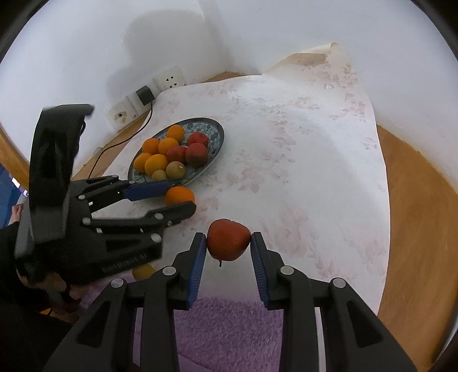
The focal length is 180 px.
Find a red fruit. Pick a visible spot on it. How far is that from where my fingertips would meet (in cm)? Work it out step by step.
Where the fingertips would meet: at (230, 241), depth ≈ 12.9 cm
Red fruit: at (228, 238), depth ≈ 11.1 cm
Ahead = object depth - fingertip depth = 11.1 - 12.9 = -1.8 cm
Right of the fingertips ≈ -0.2 cm
Down from the fingertips ≈ -0.7 cm
Total distance = √(ahead² + right² + down²) = √((-1.8)² + (-0.2)² + (-0.7)²) = 1.9 cm
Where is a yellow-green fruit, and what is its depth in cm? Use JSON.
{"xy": [175, 171], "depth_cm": 22.6}
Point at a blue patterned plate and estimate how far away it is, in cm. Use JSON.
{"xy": [209, 127], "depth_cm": 28.8}
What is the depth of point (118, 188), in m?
0.158
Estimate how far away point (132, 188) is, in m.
0.165
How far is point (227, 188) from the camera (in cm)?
21.5
